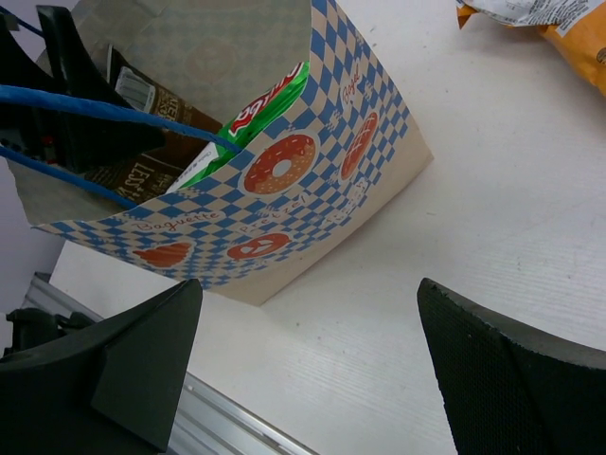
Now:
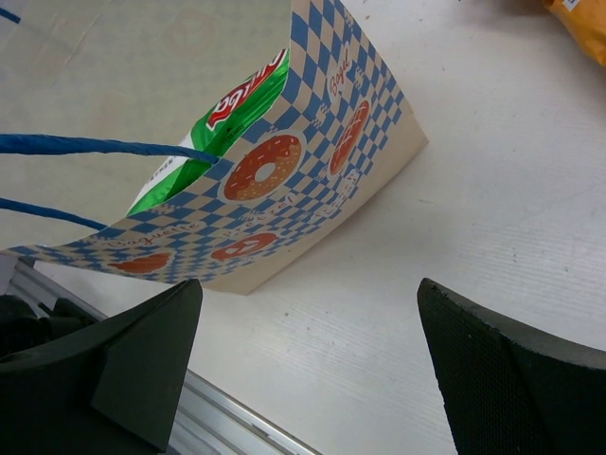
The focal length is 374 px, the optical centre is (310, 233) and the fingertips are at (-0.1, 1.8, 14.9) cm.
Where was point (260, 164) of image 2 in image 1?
[278, 160]
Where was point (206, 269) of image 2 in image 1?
[222, 270]
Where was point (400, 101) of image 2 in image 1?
[406, 117]
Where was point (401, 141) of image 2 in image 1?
[408, 155]
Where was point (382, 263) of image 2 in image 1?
[390, 273]
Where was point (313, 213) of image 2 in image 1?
[325, 218]
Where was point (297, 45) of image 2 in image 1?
[316, 55]
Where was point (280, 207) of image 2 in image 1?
[294, 206]
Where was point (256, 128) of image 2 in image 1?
[276, 124]
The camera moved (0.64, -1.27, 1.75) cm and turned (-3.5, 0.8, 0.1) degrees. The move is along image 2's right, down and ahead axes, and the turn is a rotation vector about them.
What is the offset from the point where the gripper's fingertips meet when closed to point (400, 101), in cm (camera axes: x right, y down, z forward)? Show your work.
Match in image 1: (406, 117)
Lens distortion: small
With the camera's turn undone = (406, 117) rotated by (3.5, -0.8, -0.1) degrees = (402, 92)
Disparity in y = 92 − 101 = -9 px, too small to triangulate
Depth ≈ 28.8 cm
Right of the camera = (x − centre x) × depth / focal length = (400 − 310) × 28.8 / 374 = 6.9 cm
Down from the camera = (y − centre y) × depth / focal length = (101 − 233) × 28.8 / 374 = -10.2 cm
From the fingertips = (right, down, depth) − fingertips = (6.9, -10.2, 28.8) − (-0.1, 1.8, 14.9) = (7.0, -12.0, 13.9) cm
Between the fingers? no
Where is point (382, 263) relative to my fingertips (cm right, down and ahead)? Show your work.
Match in image 1: (390, 273)
Lens distortion: small
With the camera's turn undone = (390, 273) rotated by (3.5, -0.8, -0.1) degrees = (384, 250)
Disparity in y = 250 − 263 = -13 px
Pixels from centre = 250 − 233 = 17 px
Depth = (focal length × move down − pixels from centre × move ahead) / disparity = (374 × (-1.27) − 17 × 1.75) / (-13) = (-474.98 − 29.75) / (-13) = -504.73 / (-13) = 38.8 cm
Right of the camera = (x − centre x) × depth / focal length = (382 − 310) × 38.8 / 374 = 7.5 cm
Down from the camera = (y − centre y) × depth / focal length = (263 − 233) × 38.8 / 374 = 3.1 cm
From the fingertips = (right, down, depth) − fingertips = (7.5, 3.1, 38.8) − (-0.1, 1.8, 14.9) = (7.6, 1.3, 23.9) cm
Between the fingers? no
